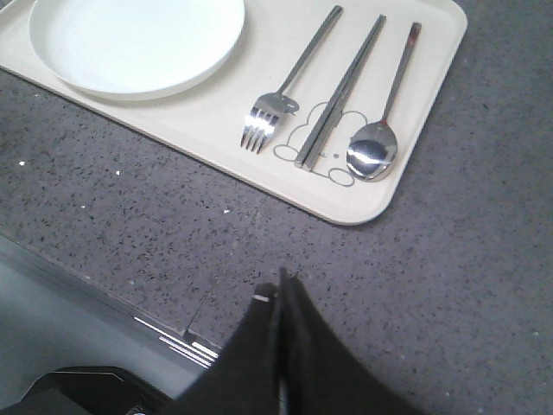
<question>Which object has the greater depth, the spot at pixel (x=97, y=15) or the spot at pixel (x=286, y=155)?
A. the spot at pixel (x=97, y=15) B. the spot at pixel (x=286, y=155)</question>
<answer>A.</answer>
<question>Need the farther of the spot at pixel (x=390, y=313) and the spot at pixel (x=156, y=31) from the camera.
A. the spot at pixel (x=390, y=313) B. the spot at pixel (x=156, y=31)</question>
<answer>B.</answer>
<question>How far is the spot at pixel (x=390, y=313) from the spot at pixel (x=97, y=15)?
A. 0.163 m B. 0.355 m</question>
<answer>B.</answer>
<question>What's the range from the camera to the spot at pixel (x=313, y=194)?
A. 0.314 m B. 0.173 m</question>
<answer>A.</answer>
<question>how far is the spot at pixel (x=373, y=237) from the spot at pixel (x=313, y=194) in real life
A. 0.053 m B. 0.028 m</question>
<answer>A.</answer>
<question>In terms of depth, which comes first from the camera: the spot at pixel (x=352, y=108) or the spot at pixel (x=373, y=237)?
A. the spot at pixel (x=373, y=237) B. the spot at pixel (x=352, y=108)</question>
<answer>A.</answer>
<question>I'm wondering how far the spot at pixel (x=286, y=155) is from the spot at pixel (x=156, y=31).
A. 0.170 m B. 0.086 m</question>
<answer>A.</answer>
